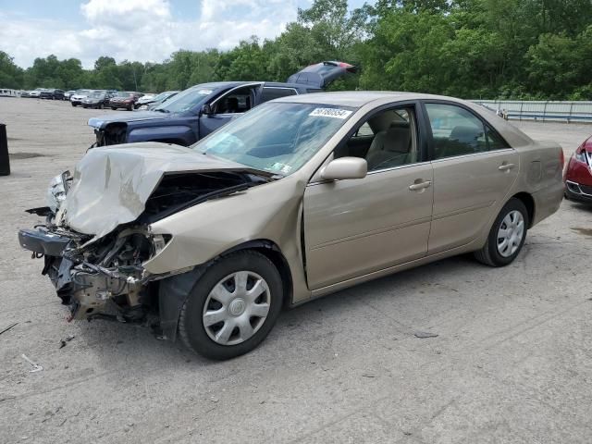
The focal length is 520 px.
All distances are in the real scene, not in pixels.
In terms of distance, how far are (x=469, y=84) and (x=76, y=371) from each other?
166 ft

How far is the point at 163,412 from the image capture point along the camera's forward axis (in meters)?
2.81

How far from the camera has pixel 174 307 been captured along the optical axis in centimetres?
306

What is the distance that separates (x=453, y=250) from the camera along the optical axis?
461 cm

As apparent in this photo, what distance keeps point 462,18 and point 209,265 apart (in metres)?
54.5

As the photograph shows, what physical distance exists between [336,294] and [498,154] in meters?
1.98

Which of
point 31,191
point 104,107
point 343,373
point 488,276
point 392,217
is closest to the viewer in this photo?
point 343,373

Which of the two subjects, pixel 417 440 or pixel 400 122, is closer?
pixel 417 440

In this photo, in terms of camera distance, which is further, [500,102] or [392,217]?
[500,102]

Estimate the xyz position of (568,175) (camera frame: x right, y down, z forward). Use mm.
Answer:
(4001, -686, 7711)

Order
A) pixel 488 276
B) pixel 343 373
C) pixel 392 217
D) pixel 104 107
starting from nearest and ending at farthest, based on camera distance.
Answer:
pixel 343 373 < pixel 392 217 < pixel 488 276 < pixel 104 107

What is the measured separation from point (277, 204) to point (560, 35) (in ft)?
152

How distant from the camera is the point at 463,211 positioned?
4.50m

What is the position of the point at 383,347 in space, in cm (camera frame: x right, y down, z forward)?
(59, 84, 353)

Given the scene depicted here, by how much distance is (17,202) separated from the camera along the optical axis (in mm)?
7664

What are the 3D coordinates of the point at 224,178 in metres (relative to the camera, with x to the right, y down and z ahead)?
(-0.49, -0.30, 3.62)

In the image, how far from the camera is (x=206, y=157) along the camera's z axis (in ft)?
12.4

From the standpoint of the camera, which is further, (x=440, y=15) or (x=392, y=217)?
(x=440, y=15)

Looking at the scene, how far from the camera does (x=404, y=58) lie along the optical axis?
49.5m

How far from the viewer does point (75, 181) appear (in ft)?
12.8

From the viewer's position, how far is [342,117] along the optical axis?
3.93 metres

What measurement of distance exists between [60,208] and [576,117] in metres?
33.0

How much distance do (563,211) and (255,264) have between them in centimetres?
607
